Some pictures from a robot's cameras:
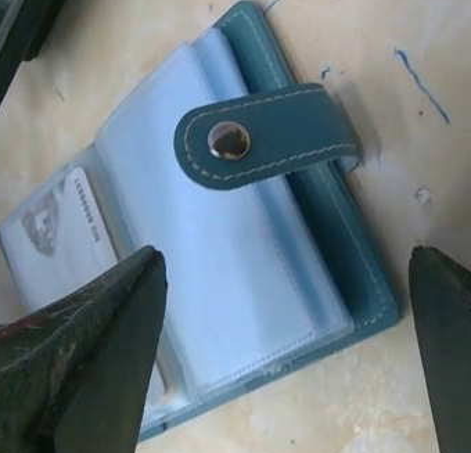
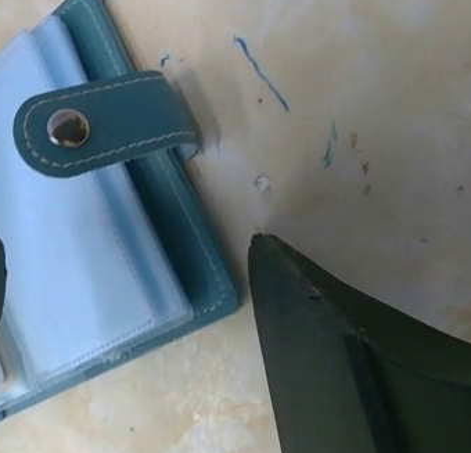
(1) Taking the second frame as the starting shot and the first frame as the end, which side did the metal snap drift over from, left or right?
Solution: left
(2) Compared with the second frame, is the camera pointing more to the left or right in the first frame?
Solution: left
